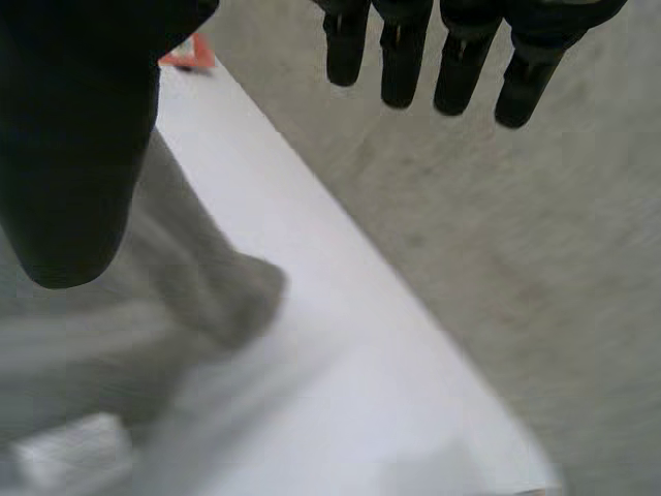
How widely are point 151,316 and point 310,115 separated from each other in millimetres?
552

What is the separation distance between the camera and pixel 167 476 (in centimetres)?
27.9

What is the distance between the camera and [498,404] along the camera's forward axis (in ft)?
2.244

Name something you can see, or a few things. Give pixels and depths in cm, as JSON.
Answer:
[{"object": "towel", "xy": [102, 351], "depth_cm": 30.7}]

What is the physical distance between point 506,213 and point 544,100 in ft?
0.569

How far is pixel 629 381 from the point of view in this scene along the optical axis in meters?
0.597

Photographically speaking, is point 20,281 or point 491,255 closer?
point 20,281

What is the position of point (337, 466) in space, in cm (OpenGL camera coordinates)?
(1.0, -20.7, -37.7)

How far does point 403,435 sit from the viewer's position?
0.466m

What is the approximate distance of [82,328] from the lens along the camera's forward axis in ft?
1.012

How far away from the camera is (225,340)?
0.389 meters

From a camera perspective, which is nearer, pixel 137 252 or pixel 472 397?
pixel 137 252

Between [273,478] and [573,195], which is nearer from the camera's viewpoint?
[273,478]

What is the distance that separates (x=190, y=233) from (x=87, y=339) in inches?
6.90

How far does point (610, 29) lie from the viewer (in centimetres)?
54.5

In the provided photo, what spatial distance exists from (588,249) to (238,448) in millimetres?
555

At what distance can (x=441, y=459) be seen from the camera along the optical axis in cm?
48.3

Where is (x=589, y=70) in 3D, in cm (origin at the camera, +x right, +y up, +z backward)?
(36.7, 24.3, -56.3)
